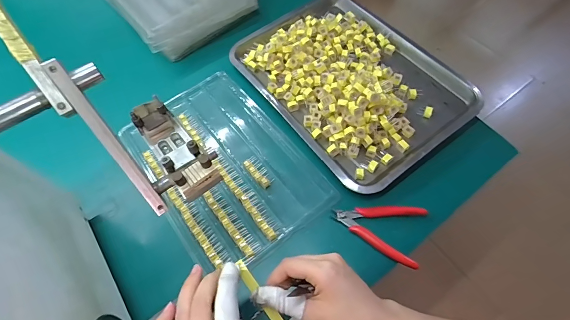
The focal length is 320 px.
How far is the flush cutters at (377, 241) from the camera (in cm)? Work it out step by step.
Opposite edges: (334, 213), (428, 213)
Physical span ~ 12.8 cm
Span in the image = 428 - 334 = 94 px
Distance = focal length * physical span / span in the image = 320 * 12.8 / 94 = 43.6 cm
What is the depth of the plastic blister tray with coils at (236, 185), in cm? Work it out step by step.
Opposite edges: (138, 105), (266, 261)
Physical span ~ 31.8 cm
Span in the image = sqrt((266 - 138)**2 + (261 - 105)**2) = 202 px
Distance = focal length * physical span / span in the image = 320 * 31.8 / 202 = 50.4 cm
